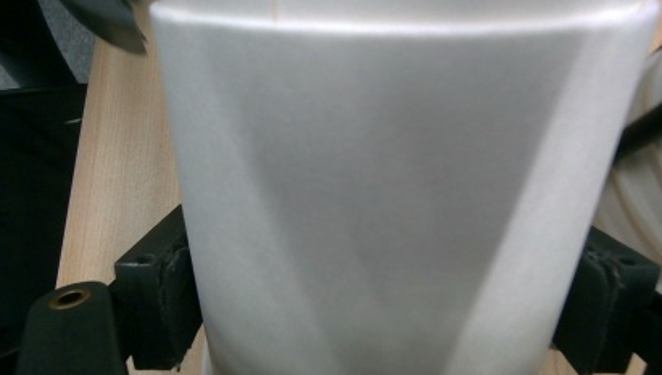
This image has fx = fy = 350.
Q: Which of these is closer to the viewer: the spot at (20, 18) or the spot at (264, 66)?
A: the spot at (20, 18)
B: the spot at (264, 66)
A: B
Q: What's nearer the camera in this picture, the spot at (152, 113) or the spot at (603, 267)?
A: the spot at (152, 113)
B: the spot at (603, 267)
A: B
Q: Between the spot at (643, 304) and the spot at (99, 60), how much farther out is the latter?
A: 220 millimeters
B: 354 millimeters
C: 136 millimeters
A: C
Q: How far is the spot at (427, 142) from where the picture was taken?
A: 61 millimeters
B: 39 millimeters
A: B
Q: What's the distance between the spot at (264, 66) and the spot at (427, 142) (millimetres)?
A: 20 millimeters.
